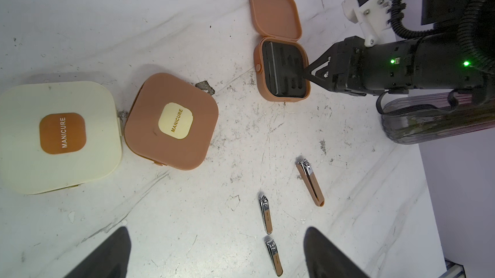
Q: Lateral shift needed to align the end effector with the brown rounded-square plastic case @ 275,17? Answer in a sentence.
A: It's 10.6 centimeters right.
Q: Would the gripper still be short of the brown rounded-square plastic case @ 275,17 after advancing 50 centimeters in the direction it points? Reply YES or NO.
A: NO.
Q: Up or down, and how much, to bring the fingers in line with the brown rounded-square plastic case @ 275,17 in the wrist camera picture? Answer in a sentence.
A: Moving 9.8 centimeters up aligns it.
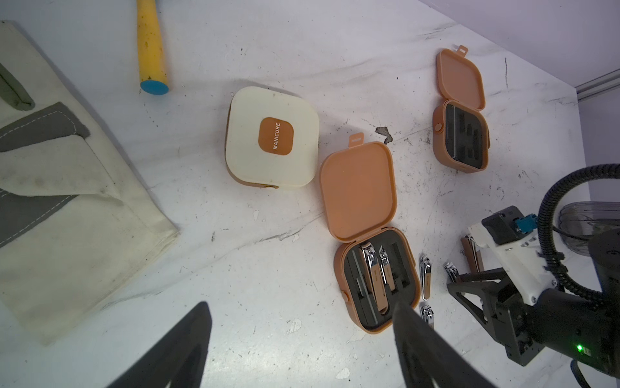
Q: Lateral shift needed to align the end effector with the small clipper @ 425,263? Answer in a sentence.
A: It's 17.6 centimeters right.
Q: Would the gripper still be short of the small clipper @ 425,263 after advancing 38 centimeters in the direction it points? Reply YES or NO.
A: NO.
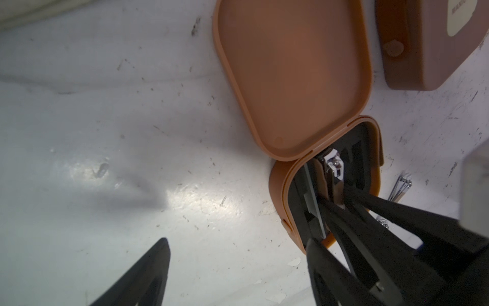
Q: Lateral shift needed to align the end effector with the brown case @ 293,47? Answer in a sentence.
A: It's 3.4 centimeters right.
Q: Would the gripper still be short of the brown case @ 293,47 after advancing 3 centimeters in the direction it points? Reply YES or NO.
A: YES.
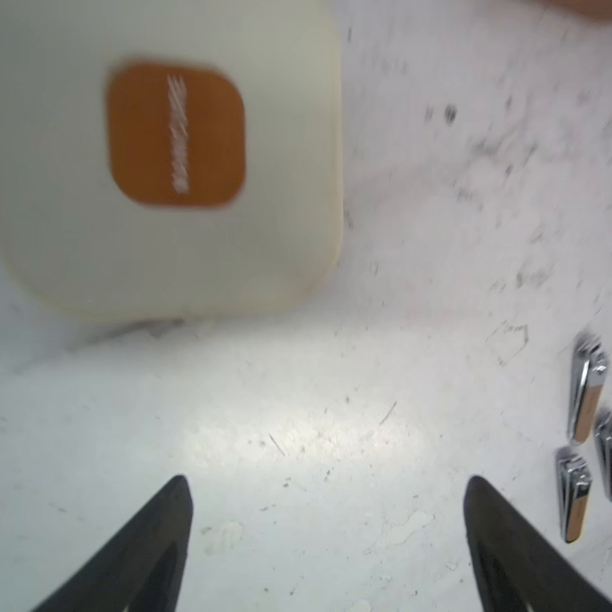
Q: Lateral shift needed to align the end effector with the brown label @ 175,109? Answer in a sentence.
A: It's 4.9 centimeters left.
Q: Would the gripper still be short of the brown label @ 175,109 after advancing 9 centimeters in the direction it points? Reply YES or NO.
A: NO.
